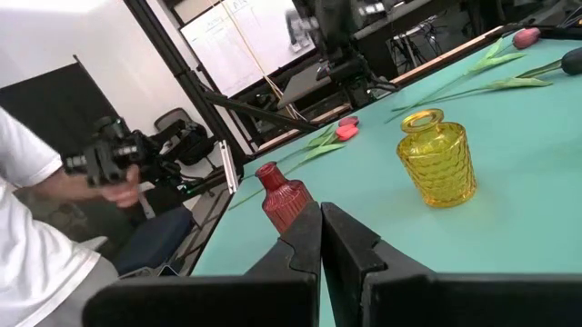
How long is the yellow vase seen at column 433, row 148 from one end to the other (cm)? 10.8 centimeters.
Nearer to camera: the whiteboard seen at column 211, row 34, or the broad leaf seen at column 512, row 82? The broad leaf.
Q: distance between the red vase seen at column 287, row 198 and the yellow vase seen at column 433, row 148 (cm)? 16.2 centimeters.
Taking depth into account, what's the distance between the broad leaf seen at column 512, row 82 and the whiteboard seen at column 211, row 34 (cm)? 321.0 centimeters.
